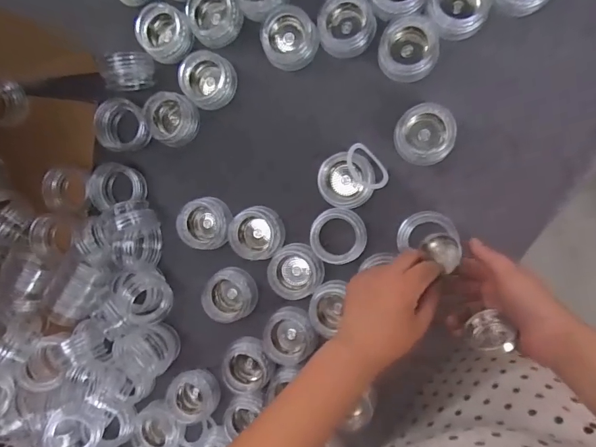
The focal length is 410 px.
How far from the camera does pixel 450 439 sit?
0.366 metres

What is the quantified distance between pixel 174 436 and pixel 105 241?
26.7 centimetres

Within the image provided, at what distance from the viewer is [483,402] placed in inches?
19.04

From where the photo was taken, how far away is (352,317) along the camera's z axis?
36.8 centimetres

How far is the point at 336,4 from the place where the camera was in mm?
453

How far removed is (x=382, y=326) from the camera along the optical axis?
352 mm

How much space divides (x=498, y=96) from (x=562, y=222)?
2.691 ft

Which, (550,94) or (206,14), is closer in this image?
(550,94)

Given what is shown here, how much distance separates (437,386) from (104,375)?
0.426 m

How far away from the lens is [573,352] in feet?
1.003

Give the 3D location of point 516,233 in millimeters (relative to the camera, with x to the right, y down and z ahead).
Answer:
(238, 11, 450)

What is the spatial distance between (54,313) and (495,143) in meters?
0.562

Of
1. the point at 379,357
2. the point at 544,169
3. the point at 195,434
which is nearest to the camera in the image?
the point at 379,357

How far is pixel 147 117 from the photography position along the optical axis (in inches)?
19.99

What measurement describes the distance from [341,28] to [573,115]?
26.4 cm

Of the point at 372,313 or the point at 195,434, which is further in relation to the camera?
the point at 195,434

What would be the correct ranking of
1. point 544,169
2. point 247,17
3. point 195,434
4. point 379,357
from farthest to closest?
point 195,434 → point 247,17 → point 544,169 → point 379,357

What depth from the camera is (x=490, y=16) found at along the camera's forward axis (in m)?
0.437

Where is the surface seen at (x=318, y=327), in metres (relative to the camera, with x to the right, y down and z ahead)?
(0.024, 0.119, 0.475)

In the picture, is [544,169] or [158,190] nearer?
[544,169]

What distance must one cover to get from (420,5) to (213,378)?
50.5 cm

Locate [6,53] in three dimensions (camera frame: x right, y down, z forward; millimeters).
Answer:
(-372, -217, 528)

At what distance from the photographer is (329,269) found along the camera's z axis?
49.2 cm
